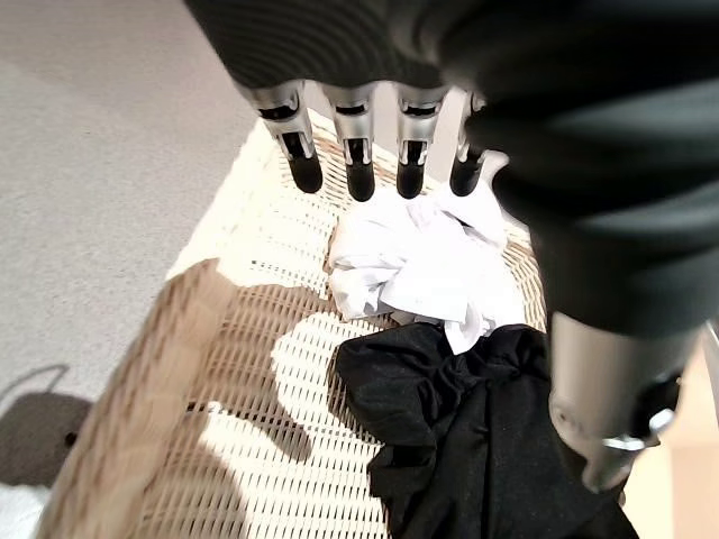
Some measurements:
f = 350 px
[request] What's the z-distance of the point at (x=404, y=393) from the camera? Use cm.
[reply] 25.5 centimetres
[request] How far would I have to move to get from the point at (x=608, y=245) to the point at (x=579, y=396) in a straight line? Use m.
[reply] 0.040 metres
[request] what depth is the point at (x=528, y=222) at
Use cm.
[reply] 6.2 centimetres
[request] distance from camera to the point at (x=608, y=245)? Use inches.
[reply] 2.1 inches
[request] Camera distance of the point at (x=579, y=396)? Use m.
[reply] 0.078 metres
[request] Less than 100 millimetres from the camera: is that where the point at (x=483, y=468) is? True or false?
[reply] false
